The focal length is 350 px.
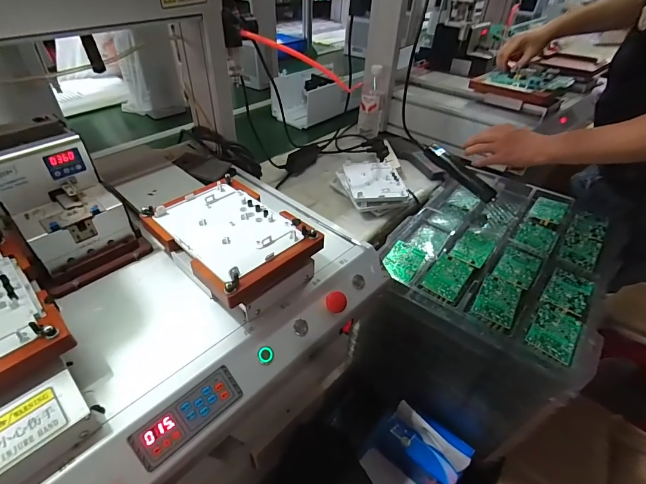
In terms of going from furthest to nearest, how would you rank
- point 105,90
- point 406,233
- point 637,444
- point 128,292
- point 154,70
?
point 105,90
point 154,70
point 637,444
point 406,233
point 128,292

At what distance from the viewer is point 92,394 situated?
0.34 meters

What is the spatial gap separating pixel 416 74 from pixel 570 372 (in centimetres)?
97.0

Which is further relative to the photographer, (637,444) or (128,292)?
(637,444)

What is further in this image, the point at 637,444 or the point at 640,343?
the point at 640,343

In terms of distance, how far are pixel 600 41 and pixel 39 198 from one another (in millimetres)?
2541

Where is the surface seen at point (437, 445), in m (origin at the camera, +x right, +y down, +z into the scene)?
(0.209, 0.375, 0.632)

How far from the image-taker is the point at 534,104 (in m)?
0.92

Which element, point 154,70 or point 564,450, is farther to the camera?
point 154,70

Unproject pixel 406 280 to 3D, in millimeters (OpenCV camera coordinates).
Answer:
(146, 69, 621)

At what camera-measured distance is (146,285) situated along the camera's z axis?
0.46 m

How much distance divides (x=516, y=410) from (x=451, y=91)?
855 mm

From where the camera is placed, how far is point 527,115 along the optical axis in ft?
3.12

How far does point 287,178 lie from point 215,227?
0.54 meters

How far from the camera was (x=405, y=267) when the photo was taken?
0.65 m

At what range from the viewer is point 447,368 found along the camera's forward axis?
644mm

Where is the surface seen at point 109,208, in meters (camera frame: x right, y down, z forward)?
(-0.295, -0.046, 0.465)

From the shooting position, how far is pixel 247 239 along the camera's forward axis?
1.491 feet

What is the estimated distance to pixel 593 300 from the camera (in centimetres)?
59.7

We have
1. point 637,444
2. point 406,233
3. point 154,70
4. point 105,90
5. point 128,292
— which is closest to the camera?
point 128,292

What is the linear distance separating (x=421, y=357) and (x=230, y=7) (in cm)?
72.1

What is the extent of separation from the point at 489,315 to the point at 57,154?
676mm

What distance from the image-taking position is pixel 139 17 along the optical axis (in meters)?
0.52
